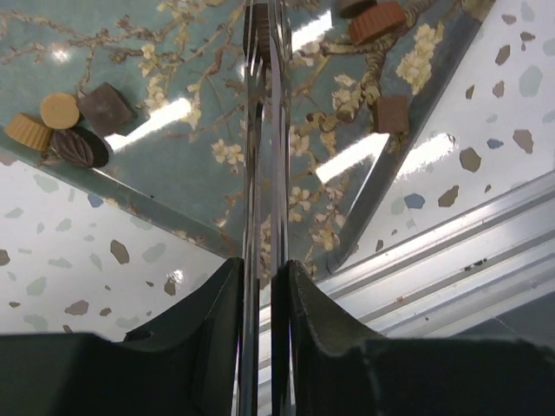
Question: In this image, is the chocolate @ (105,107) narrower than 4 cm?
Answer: Yes.

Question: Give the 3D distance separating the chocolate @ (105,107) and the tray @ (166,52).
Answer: 5.5 cm.

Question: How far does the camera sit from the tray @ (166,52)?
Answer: 22.6 cm.

